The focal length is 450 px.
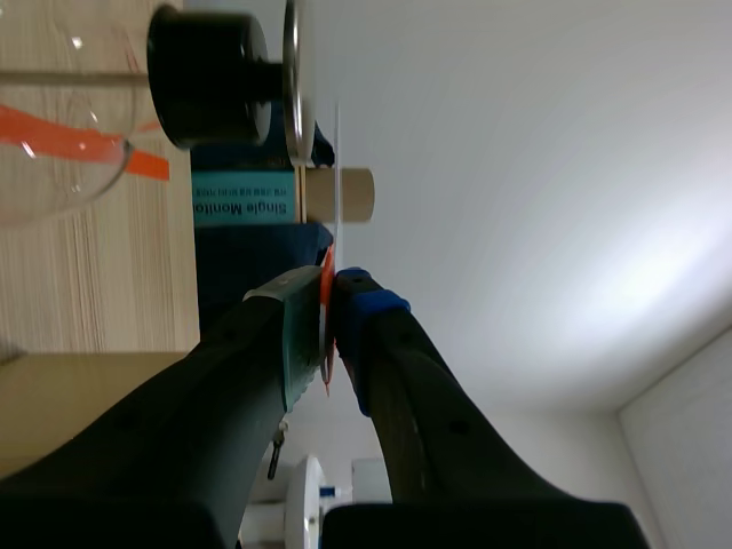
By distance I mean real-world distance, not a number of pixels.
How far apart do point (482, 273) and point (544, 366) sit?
0.81m

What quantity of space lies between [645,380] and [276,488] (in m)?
1.97

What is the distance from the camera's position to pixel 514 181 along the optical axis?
45.34 inches

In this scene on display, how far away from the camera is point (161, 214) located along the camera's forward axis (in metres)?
0.40

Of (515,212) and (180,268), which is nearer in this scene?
(180,268)

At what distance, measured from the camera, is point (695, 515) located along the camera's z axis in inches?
75.70

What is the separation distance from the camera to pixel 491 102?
0.98m

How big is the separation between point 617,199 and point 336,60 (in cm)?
83.1

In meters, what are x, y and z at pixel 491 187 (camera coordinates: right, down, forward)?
(0.308, -0.221, 1.169)

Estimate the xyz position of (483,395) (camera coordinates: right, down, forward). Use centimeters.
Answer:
(55.7, 62.5, 226.2)

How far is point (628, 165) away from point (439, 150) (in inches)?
19.08

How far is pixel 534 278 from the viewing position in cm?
148.1

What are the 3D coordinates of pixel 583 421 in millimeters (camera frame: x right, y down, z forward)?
(1173, 834, 2472)

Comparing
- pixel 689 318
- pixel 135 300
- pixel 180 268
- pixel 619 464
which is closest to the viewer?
pixel 135 300

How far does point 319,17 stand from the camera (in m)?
0.83

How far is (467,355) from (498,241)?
0.73m

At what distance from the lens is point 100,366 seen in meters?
0.21

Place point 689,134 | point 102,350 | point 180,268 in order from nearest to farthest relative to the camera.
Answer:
point 102,350 < point 180,268 < point 689,134

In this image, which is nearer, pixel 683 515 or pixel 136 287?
pixel 136 287

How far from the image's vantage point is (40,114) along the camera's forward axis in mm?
241

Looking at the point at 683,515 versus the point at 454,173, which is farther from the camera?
the point at 683,515

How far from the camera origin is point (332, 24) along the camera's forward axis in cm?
84.0

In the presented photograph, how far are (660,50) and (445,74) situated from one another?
1.432 feet
